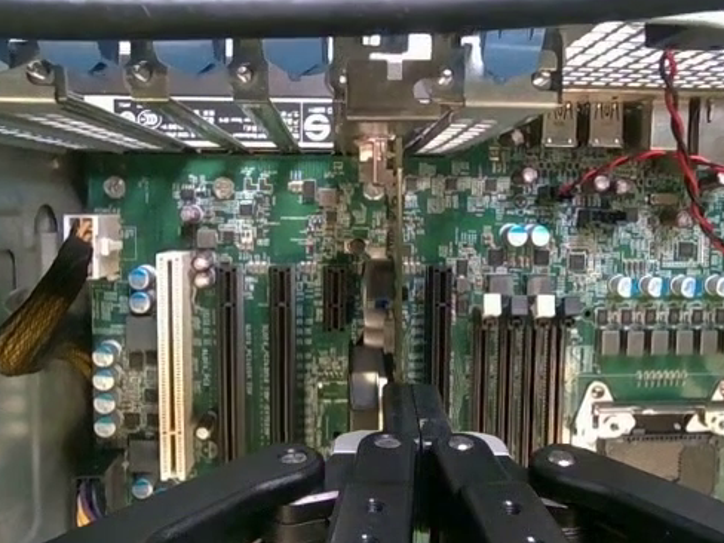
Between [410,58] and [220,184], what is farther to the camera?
[220,184]

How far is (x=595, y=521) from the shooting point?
10.2 cm

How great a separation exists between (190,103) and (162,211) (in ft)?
0.355

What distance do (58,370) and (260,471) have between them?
0.147 m

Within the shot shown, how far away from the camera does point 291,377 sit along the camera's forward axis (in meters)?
0.231

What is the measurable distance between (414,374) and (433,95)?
14.1 centimetres

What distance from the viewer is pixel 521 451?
23.9 cm

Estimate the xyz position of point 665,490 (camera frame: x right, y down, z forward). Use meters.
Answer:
(0.050, 0.036, 0.096)

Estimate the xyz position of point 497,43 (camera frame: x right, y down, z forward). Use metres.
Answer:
(0.025, -0.042, 0.106)

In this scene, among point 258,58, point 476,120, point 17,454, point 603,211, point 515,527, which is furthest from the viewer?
point 603,211

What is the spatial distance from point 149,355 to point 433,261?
118 millimetres

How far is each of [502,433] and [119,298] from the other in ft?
0.529

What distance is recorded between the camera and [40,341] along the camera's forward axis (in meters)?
0.163

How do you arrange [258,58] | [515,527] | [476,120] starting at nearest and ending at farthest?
1. [515,527]
2. [258,58]
3. [476,120]

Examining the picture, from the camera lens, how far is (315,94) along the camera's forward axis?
120 millimetres

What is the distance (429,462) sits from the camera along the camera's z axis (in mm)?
120

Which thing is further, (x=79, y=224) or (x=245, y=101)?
(x=79, y=224)

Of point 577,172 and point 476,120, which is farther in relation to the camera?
point 577,172

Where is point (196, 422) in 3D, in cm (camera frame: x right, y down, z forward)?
(-6.5, 5.9, 23.2)

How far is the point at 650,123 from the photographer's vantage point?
203 mm

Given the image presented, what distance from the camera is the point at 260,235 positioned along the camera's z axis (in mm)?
229

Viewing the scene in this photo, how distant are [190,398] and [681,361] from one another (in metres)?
0.199

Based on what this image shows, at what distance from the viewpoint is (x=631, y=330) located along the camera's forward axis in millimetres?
238
